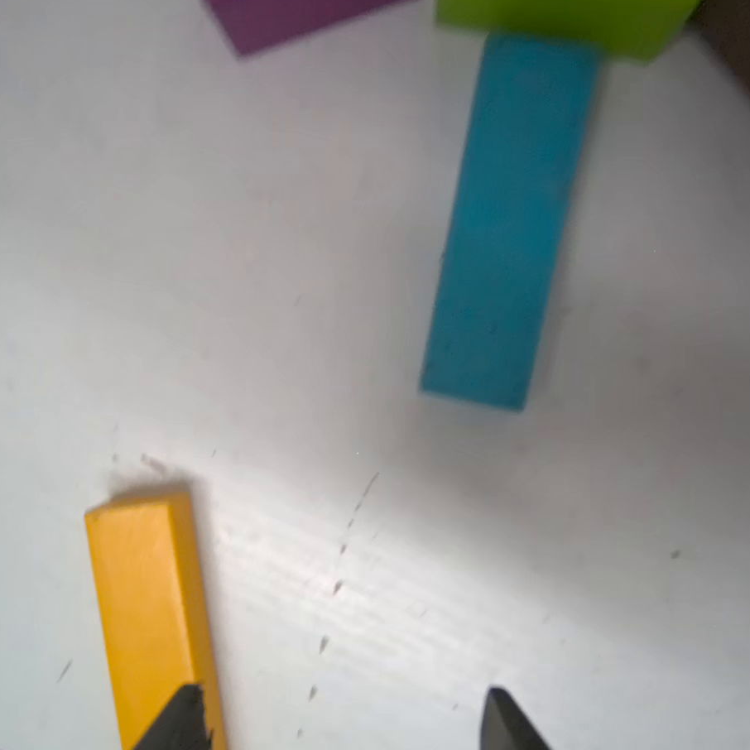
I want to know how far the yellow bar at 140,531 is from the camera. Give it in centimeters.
About 17 cm
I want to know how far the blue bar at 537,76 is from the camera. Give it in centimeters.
About 15 cm
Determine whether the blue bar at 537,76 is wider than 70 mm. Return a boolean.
False
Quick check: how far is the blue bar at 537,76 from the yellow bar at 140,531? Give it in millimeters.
About 163 mm
